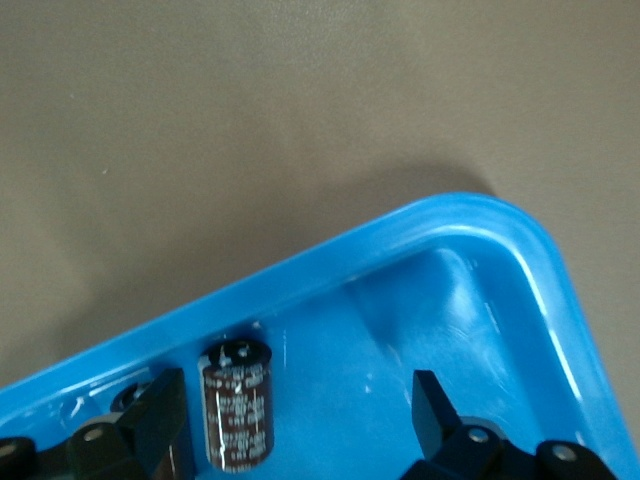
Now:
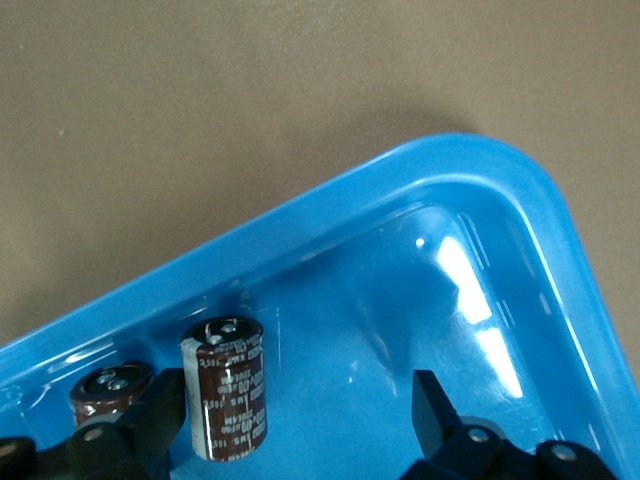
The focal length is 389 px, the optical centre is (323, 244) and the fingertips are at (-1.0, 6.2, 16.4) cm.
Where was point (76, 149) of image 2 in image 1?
[117, 186]
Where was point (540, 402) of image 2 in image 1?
[529, 404]
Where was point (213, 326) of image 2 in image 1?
[227, 348]
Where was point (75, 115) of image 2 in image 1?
[117, 156]
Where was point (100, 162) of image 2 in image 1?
[139, 198]
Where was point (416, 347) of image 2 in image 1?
[420, 358]
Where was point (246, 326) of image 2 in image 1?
[258, 350]
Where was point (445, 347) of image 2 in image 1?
[447, 355]
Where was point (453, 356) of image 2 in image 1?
[454, 365]
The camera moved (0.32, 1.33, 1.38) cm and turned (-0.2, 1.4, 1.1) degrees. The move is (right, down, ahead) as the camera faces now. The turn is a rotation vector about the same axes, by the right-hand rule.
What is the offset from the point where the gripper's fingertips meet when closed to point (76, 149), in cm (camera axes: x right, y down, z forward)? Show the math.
Same point in image 1: (117, 186)
Lens distortion: small
With the camera's turn undone = (117, 186) rotated by (0.2, -1.4, -1.1) degrees = (103, 188)
Parallax in y = 188 − 149 = 39 px
Pixels from centre = 188 − 244 = -56 px
Depth = (focal length × move down − pixels from centre × move ahead) ÷ parallax = (389 × 1.33 − (-56) × 1.38) ÷ 39 = (517.37 − (-77.28)) ÷ 39 = 594.65 ÷ 39 = 15.2 cm
Right of the camera = (x − centre x) × depth ÷ focal length = (76 − 323) × 15.2 ÷ 389 = -9.7 cm
Down from the camera = (y − centre y) × depth ÷ focal length = (149 − 244) × 15.2 ÷ 389 = -3.7 cm
From the fingertips = (right, down, depth) − fingertips = (-9.7, -3.7, 15.2) − (-1.0, 6.2, 16.4) = (-8.7, -9.9, -1.2) cm
Between the fingers? no
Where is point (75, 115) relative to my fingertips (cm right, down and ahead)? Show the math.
Same point in image 1: (117, 156)
Lens distortion: small
With the camera's turn undone = (117, 156) rotated by (0.2, -1.4, -1.1) degrees = (103, 157)
Parallax in y = 157 − 115 = 42 px
Pixels from centre = 157 − 244 = -87 px
Depth = (focal length × move down − pixels from centre × move ahead) ÷ parallax = (389 × 1.33 − (-87) × 1.38) ÷ 42 = (517.37 − (-120.06)) ÷ 42 = 637.43 ÷ 42 = 15.2 cm
Right of the camera = (x − centre x) × depth ÷ focal length = (75 − 323) × 15.2 ÷ 389 = -9.7 cm
Down from the camera = (y − centre y) × depth ÷ focal length = (115 − 244) × 15.2 ÷ 389 = -5.0 cm
From the fingertips = (right, down, depth) − fingertips = (-9.7, -5.0, 15.2) − (-1.0, 6.2, 16.4) = (-8.7, -11.2, -1.2) cm
Between the fingers? no
